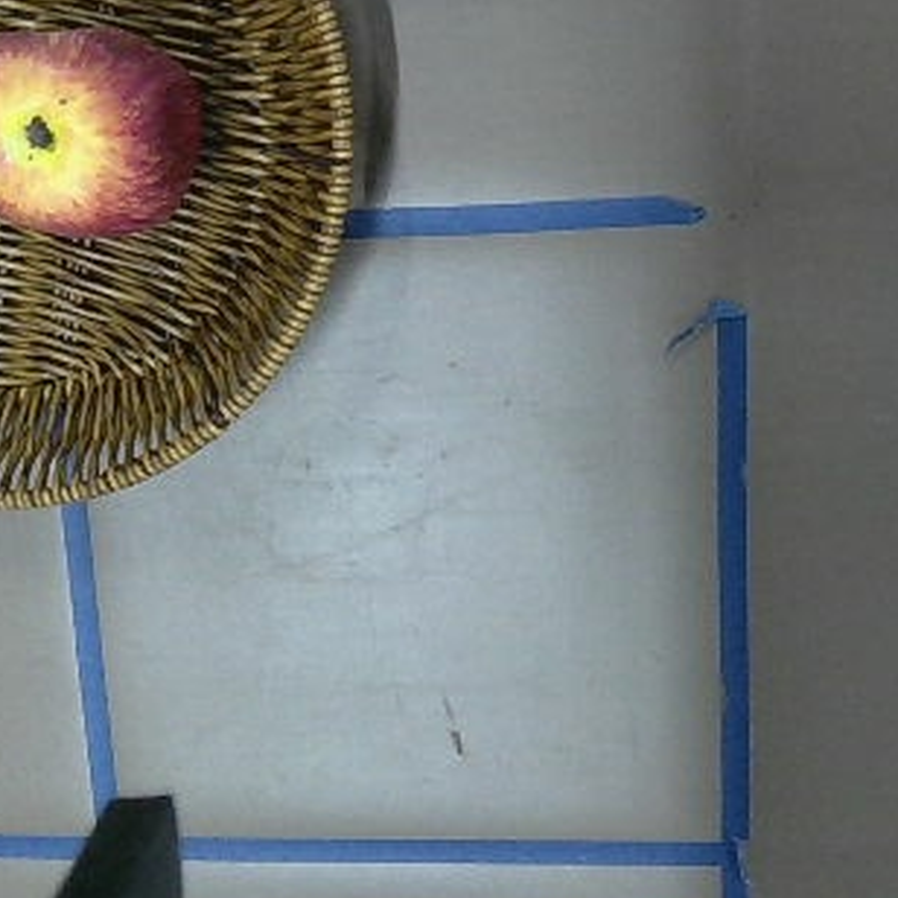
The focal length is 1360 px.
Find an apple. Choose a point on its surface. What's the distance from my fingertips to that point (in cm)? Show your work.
Where the fingertips would meet: pixel (568, 722), depth ≈ 15.9 cm
Apple: pixel (80, 118), depth ≈ 39.5 cm
Forward = object depth − fingertip depth = 39.5 − 15.9 = 23.6 cm
Right of the fingertips ≈ -12.5 cm
Down from the fingertips ≈ -11.8 cm
Total distance = √(forward² + right² + down²) = √(23.6² + (-12.5)² + (-11.8)²) = 29.2 cm
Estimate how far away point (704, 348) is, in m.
0.464
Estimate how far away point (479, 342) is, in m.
0.470
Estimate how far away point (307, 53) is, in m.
0.424
